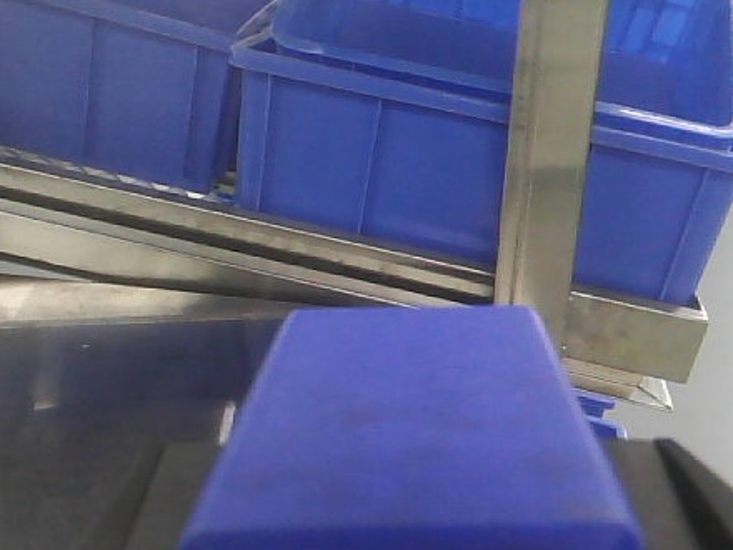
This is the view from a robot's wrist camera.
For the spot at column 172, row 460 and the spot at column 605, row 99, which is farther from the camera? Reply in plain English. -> The more distant is the spot at column 605, row 99.
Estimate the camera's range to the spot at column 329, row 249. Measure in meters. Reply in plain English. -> Roughly 0.756m.
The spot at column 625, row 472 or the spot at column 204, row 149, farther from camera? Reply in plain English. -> The spot at column 204, row 149 is more distant.
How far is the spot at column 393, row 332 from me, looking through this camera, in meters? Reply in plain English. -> Roughly 0.112m from the viewpoint.
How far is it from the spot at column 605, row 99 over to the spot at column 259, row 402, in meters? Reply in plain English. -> About 0.941m.
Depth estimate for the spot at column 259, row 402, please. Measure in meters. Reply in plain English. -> It's about 0.098m away.
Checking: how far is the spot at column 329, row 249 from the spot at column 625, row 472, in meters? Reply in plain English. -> Somewhere around 0.662m.
